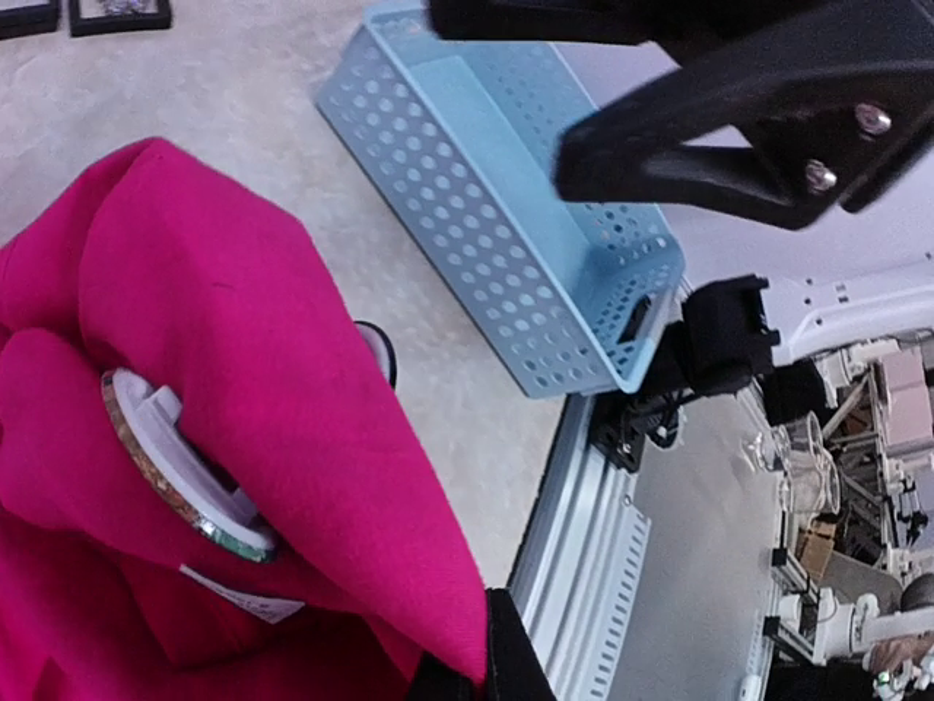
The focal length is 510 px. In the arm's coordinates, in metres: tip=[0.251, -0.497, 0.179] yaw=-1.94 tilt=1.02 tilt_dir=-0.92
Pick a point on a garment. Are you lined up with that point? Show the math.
Garment: pixel (161, 270)
Where the gripper would land if lowered vertically: (235, 556)
Error right in the picture: about -0.065 m
Error up in the picture: about 0.060 m
Picture right, in the arm's axes = (cos(yaw), sin(yaw)) = (cos(-1.94), sin(-1.94)) = (-0.361, -0.933)
Picture up, in the arm's axes = (-sin(yaw), cos(yaw)) = (0.933, -0.361)
Move = error right * picture right + error up * picture up = -0.065 * (-0.361, -0.933) + 0.060 * (0.933, -0.361) = (0.079, 0.039) m
Goal = tip + move = (0.251, -0.497) + (0.079, 0.039) = (0.330, -0.458) m
Distance to move = sqrt(0.079^2 + 0.039^2) = 0.088 m
Lined up (within 0.02 m)? 0.088 >= 0.02, so no
